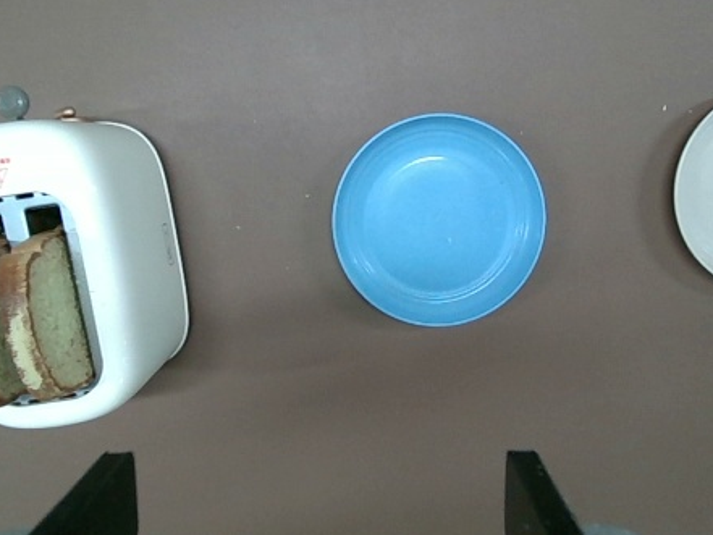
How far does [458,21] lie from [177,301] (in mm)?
366

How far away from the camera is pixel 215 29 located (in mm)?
568

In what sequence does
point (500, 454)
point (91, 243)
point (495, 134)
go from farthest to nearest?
point (500, 454) > point (495, 134) > point (91, 243)

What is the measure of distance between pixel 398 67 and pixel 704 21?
0.964ft

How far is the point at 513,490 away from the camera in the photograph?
144 mm

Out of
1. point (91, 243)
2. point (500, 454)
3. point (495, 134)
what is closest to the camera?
point (91, 243)

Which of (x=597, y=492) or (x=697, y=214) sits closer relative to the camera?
(x=697, y=214)

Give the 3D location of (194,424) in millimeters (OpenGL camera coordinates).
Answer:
(-161, -156, -637)

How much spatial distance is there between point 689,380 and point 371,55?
0.454 m

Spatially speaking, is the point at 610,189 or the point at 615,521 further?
the point at 615,521

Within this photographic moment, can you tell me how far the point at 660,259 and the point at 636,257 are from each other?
0.080ft

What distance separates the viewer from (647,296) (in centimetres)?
61.9

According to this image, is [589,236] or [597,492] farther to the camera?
[597,492]

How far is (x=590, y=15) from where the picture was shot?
57.1cm

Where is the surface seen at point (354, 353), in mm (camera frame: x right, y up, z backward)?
(-1, -84, -626)

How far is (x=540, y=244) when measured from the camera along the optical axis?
0.583 m

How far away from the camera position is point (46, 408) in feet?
1.518

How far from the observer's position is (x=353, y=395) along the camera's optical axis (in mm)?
634

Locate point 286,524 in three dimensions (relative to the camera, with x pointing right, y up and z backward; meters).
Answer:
(-0.071, -0.262, -0.657)

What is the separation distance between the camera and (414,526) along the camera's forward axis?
659 millimetres

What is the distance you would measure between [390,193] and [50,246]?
29.6cm

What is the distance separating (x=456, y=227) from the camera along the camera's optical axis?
0.598 m

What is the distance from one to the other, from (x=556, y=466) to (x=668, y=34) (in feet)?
1.442
